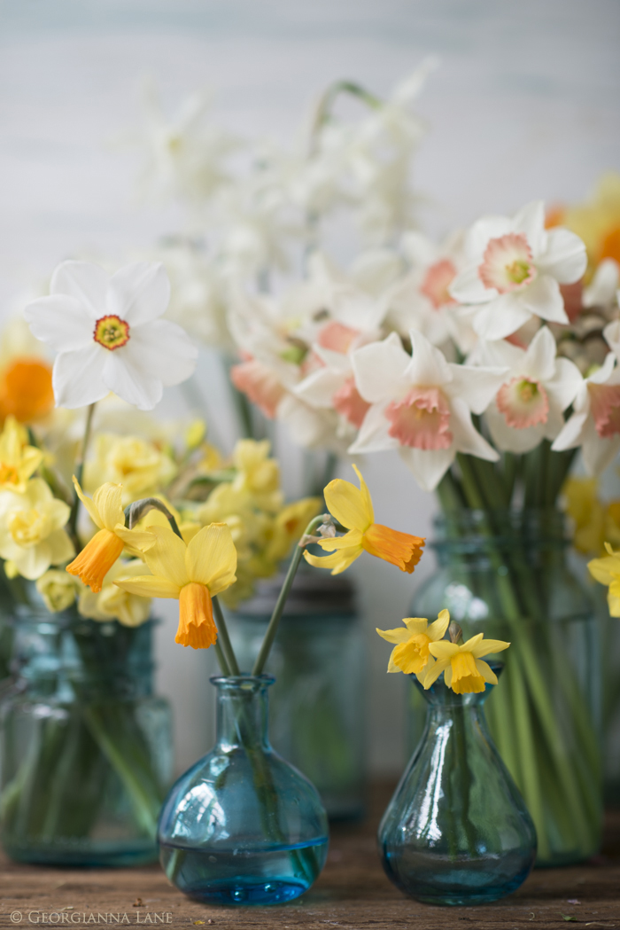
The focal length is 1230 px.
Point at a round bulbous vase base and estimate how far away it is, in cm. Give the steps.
Position in the image: (244, 873)
Edge pixels: (166, 873), (321, 868)
Size in the image = √((321 − 166)² + (873 − 868)²) = 155 px
Real size ≈ 6.7 cm
Distance from the camera = focal length × real size / size in the image = 1230 × 6.7 / 155 = 53.2 cm
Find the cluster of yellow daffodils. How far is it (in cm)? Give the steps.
Position in the image: (442, 655)
Edge pixels: (377, 632), (496, 676)
Size in the image = √((496 − 377)² + (676 − 632)²) = 127 px
Real size ≈ 5.3 cm
Distance from the camera = focal length × real size / size in the image = 1230 × 5.3 / 127 = 51.3 cm
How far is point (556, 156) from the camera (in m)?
0.843
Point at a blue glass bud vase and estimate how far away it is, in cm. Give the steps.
Position in the image: (456, 811)
Edge pixels: (442, 676), (458, 904)
Size in the image = √((458 − 442)² + (904 − 676)²) = 229 px
Real size ≈ 9.9 cm
Distance from the camera = focal length × real size / size in the image = 1230 × 9.9 / 229 = 53.2 cm
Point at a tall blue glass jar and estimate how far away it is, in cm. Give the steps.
Position in the image: (314, 683)
Edge pixels: (299, 569), (344, 816)
Size in the image = √((344 − 299)² + (816 − 569)²) = 251 px
Real size ≈ 14.9 cm
Distance from the camera = focal length × real size / size in the image = 1230 × 14.9 / 251 = 73.0 cm
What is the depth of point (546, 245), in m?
0.576
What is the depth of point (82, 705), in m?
0.624
